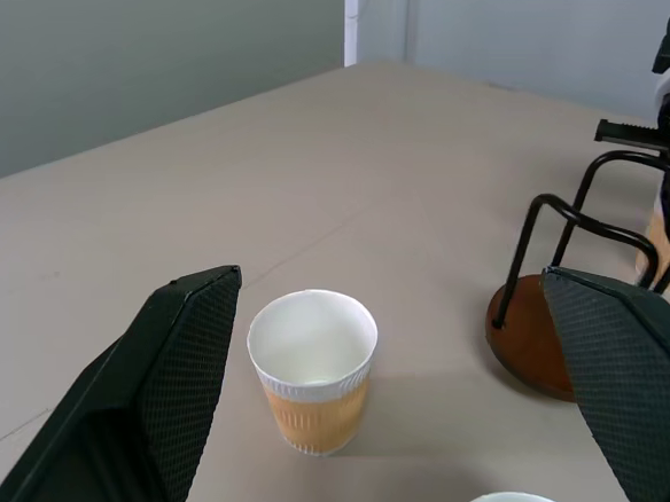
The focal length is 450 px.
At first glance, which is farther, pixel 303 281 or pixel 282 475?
pixel 303 281

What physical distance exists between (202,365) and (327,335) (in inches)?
8.44

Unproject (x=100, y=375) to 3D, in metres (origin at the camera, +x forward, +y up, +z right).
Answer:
(0.062, -0.017, -0.032)

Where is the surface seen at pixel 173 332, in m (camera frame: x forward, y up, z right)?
(0.069, -0.012, -0.024)

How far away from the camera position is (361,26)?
1.101 metres

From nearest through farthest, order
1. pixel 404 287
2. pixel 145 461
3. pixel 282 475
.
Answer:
pixel 145 461 → pixel 282 475 → pixel 404 287

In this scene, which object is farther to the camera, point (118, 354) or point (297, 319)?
point (297, 319)

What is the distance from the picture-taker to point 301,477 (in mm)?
276

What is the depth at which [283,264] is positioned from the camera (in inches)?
17.08

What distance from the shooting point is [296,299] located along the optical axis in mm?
283

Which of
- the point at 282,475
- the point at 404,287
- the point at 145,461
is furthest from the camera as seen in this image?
the point at 404,287

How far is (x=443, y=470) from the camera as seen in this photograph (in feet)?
0.906

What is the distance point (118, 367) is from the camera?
0.063m

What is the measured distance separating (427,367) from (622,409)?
267mm

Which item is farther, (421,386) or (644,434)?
(421,386)

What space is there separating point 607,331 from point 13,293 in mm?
486

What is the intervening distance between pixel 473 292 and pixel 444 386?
0.102 meters

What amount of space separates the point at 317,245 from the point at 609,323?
38.3 centimetres

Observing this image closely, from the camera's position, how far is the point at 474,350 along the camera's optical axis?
1.127 ft

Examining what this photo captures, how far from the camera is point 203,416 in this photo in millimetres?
81

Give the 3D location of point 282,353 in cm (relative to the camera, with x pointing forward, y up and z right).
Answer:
(28.4, -6.4, -3.2)

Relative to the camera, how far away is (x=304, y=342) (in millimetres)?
293

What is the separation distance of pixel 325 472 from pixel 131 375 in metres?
0.248
